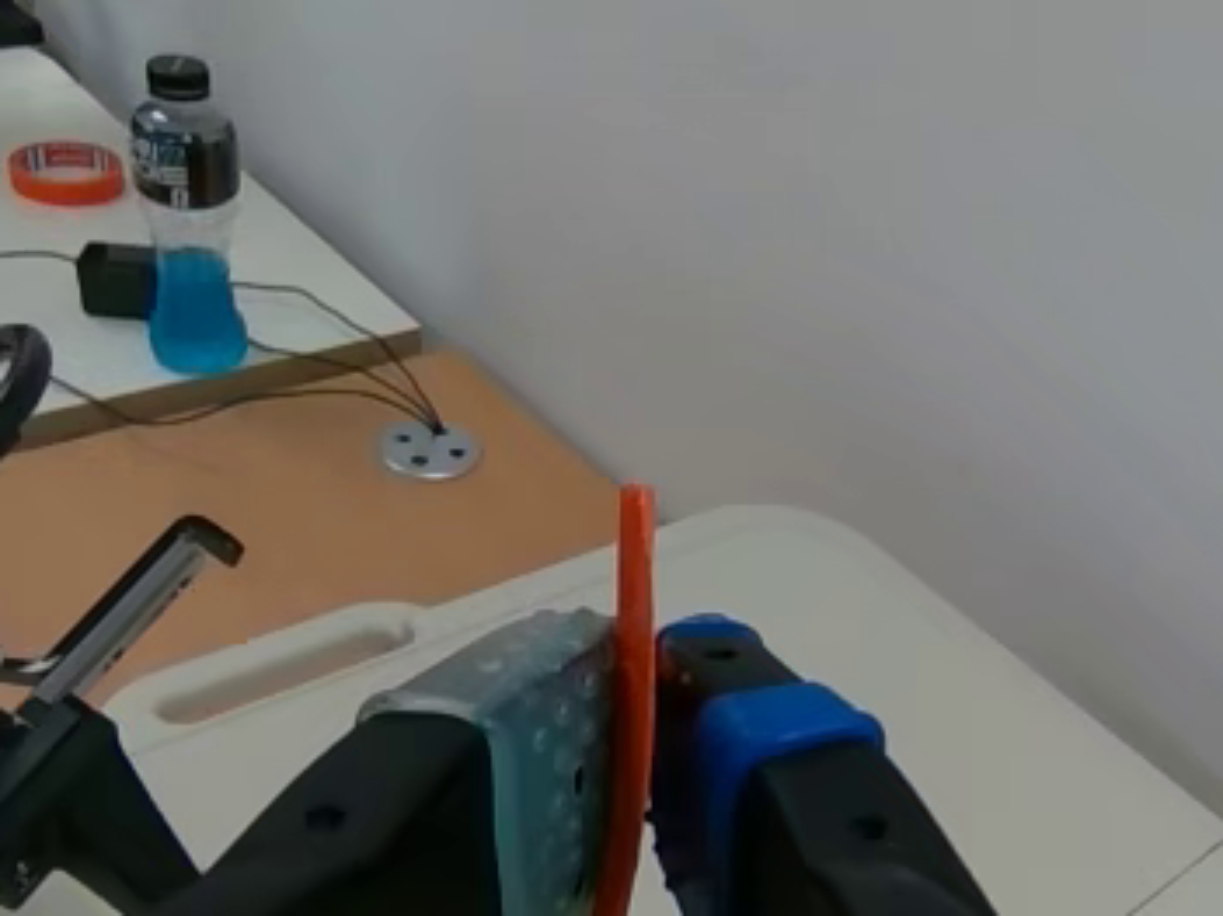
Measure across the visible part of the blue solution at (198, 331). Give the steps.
Real size: about 8.9 cm
Edges: (198, 252), (198, 374)
Apparent size = 374 - 252 = 122 px
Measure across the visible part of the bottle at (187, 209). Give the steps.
Real size: about 22.4 cm
Edges: (181, 56), (194, 373)
Apparent size = sqrt((194 - 181)^2 + (373 - 56)^2) = 317 px
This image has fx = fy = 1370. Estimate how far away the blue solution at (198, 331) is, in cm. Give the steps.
Depth = focal length * real size / apparent size = 1370 * 8.9 / 122 = 99.9 cm
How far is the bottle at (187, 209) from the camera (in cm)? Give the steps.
Depth = focal length * real size / apparent size = 1370 * 22.4 / 317 = 96.8 cm
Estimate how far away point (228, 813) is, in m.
0.467
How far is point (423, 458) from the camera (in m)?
1.002
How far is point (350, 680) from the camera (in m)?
0.525
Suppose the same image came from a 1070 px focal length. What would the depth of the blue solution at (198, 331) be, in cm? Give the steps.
Depth = focal length * real size / apparent size = 1070 * 8.9 / 122 = 78.1 cm
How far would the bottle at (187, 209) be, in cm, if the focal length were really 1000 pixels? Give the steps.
Depth = focal length * real size / apparent size = 1000 * 22.4 / 317 = 70.7 cm
